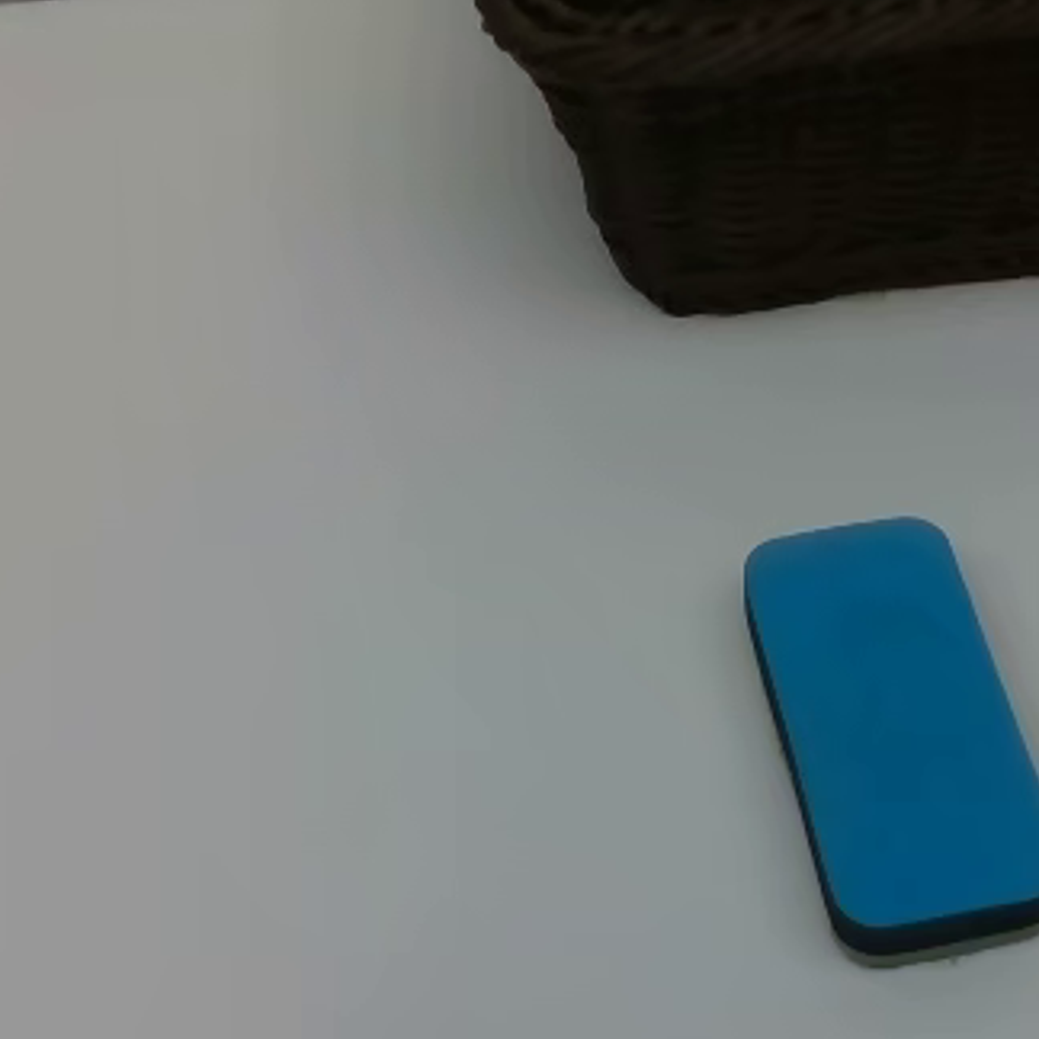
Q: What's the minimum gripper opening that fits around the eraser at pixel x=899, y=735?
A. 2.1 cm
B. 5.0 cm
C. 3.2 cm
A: B.
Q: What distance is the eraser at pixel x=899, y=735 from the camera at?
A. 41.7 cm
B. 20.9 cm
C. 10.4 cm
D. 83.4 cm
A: A.
